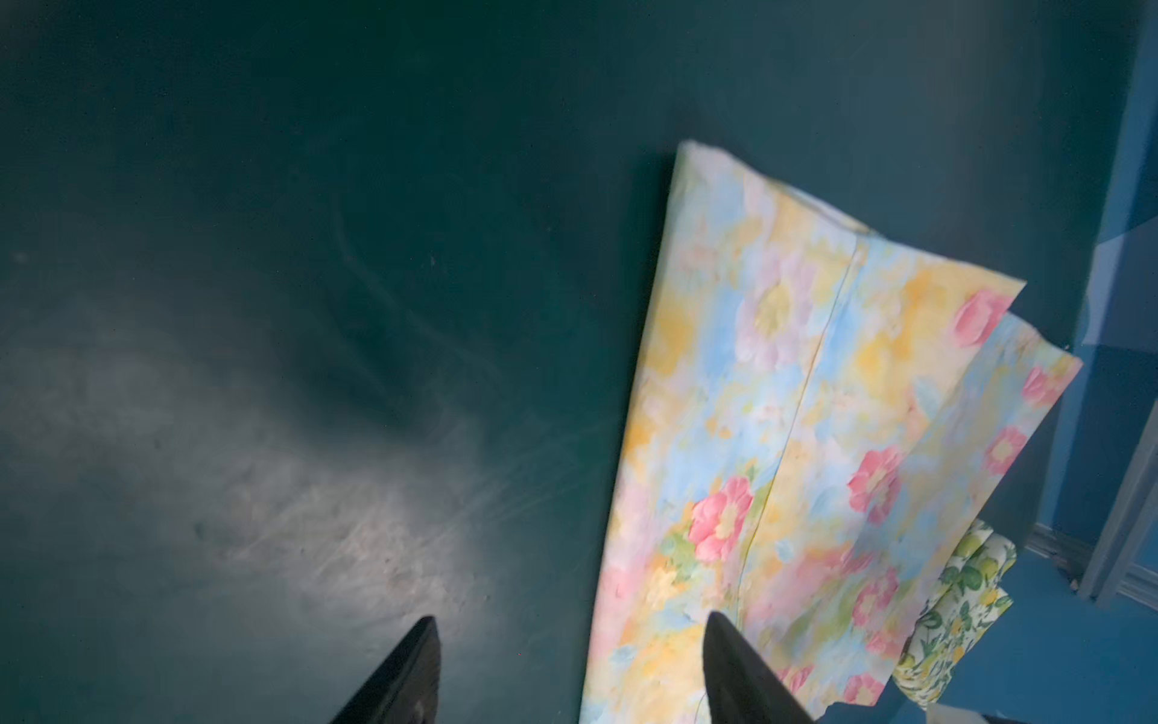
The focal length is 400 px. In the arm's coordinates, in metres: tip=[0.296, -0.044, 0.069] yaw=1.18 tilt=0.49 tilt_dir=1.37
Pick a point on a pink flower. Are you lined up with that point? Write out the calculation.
Pink flower: pixel (718, 514)
Spot straight below the gripper: (490, 484)
Error right in the picture ≈ 0.110 m
Error up in the picture ≈ -0.046 m
Picture right, in the arm's axes = (cos(yaw), sin(yaw)) = (cos(1.18), sin(1.18)) = (0.381, 0.925)
Picture up, in the arm's axes = (-sin(yaw), cos(yaw)) = (-0.925, 0.381)
Move = error right × picture right + error up × picture up = 0.110 × (0.381, 0.925) + (-0.046) × (-0.925, 0.381) = (0.084, 0.084) m
Goal = tip + move = (0.296, -0.044) + (0.084, 0.084) = (0.380, 0.040) m
Distance to move = √(0.084² + 0.084²) = 0.119 m
Lined up (within 0.02 m)? 0.119 ≥ 0.02, so no
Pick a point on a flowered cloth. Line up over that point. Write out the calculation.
Flowered cloth: pixel (834, 415)
Spot straight below the gripper: (490, 484)
Error right in the picture ≈ 0.198 m
Error up in the picture ≈ -0.015 m, ignoring height (the point only appears above the landing spot because of the viewpoint)
Picture right, in the arm's axes = (cos(yaw), sin(yaw)) = (cos(1.18), sin(1.18)) = (0.381, 0.925)
Picture up, in the arm's axes = (-sin(yaw), cos(yaw)) = (-0.925, 0.381)
Move = error right × picture right + error up × picture up = 0.198 × (0.381, 0.925) + (-0.015) × (-0.925, 0.381) = (0.089, 0.177) m
Goal = tip + move = (0.296, -0.044) + (0.089, 0.177) = (0.385, 0.133) m
Distance to move = √(0.089² + 0.177²) = 0.198 m
Lined up before moving (within 0.02 m)? 0.198 ≥ 0.02, so no
